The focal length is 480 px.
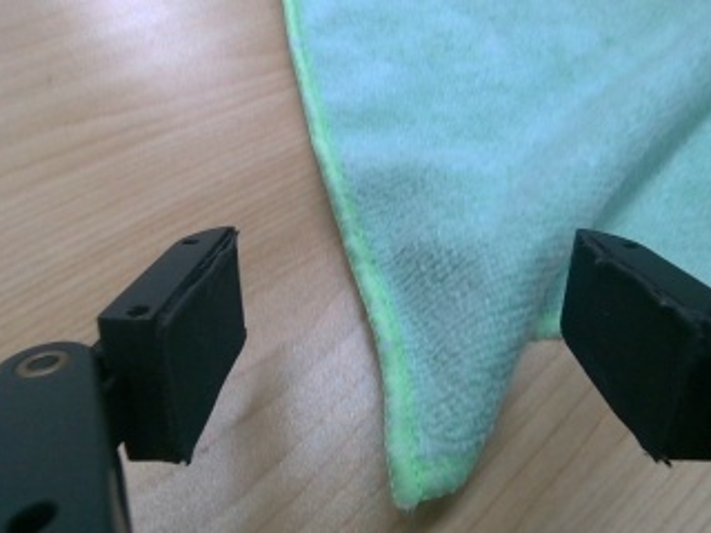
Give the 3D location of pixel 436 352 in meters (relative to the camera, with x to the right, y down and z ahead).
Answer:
(0.021, 0.022, 0.123)

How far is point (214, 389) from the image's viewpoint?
0.09 m

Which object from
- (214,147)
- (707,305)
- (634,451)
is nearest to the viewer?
(707,305)

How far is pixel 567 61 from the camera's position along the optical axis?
184mm

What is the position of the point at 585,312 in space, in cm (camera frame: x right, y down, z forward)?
(4.4, 0.9, 9.0)

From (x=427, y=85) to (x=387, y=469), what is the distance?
0.439 feet

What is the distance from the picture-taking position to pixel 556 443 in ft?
0.38

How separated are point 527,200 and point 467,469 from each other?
0.07 m

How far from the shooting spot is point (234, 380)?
0.12 metres

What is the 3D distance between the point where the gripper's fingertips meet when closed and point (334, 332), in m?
0.03

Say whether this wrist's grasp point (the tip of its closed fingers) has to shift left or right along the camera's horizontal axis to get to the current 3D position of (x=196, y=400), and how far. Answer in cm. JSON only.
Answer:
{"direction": "left", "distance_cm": 3.4}

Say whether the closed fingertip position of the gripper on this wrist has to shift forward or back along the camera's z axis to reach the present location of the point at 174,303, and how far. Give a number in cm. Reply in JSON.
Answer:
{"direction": "back", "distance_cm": 3.4}

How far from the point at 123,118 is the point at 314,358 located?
111mm

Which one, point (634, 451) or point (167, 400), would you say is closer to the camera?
point (167, 400)

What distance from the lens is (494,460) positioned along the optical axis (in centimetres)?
11.2

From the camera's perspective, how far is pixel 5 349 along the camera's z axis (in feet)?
0.42

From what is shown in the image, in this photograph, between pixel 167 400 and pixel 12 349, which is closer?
pixel 167 400

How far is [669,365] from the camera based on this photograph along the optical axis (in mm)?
70

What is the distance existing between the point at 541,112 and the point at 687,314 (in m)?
0.12

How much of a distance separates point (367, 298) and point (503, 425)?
0.05 m

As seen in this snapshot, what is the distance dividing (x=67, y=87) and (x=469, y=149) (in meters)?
0.14

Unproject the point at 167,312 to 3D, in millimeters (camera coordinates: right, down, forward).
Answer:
(-27, 7, 71)

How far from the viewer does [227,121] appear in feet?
0.55

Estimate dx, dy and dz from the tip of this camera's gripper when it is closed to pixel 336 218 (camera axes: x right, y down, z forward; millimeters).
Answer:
(-14, -10, 40)

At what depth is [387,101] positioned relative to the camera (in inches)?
6.84

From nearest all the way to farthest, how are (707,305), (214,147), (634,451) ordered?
1. (707,305)
2. (634,451)
3. (214,147)

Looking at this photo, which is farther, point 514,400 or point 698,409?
point 514,400
